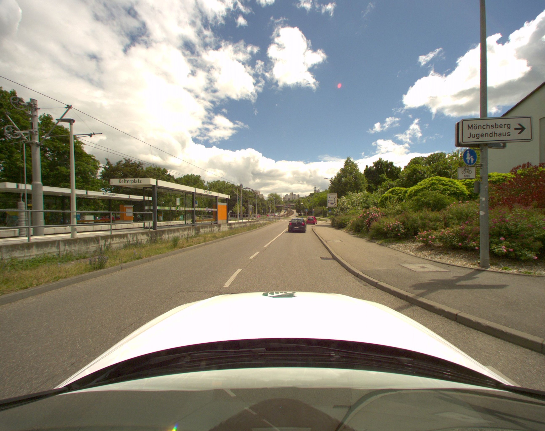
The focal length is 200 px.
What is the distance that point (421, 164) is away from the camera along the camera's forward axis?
2537 centimetres

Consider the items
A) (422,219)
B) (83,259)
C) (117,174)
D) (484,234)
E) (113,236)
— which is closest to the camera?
(484,234)

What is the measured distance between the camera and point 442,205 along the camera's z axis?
1058cm

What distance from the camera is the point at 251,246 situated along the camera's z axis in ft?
34.5

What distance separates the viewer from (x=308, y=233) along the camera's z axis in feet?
60.6

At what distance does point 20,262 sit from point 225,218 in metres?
14.4

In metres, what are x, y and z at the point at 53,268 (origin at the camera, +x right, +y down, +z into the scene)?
(-5.82, 1.39, 5.31)

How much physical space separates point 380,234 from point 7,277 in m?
13.9

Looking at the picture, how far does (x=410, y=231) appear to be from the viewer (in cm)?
955

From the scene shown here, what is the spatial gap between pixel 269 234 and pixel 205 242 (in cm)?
704

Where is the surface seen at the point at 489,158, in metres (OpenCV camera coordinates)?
(26.01, -6.70, 24.91)

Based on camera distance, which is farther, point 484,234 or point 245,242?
point 245,242

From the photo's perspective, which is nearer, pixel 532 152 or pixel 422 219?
pixel 422 219

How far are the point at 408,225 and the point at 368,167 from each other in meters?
34.1

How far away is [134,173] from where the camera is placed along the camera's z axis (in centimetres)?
2918

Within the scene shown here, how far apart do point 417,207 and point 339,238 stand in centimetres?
461

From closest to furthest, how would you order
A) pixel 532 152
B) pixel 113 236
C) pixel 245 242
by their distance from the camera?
1. pixel 113 236
2. pixel 245 242
3. pixel 532 152

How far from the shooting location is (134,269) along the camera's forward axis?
234 inches

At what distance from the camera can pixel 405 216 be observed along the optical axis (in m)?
10.1

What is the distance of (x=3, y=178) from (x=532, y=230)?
31.1m

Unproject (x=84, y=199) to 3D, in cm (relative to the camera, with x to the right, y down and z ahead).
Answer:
(-2855, -218, 3036)

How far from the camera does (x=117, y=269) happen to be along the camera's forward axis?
221 inches
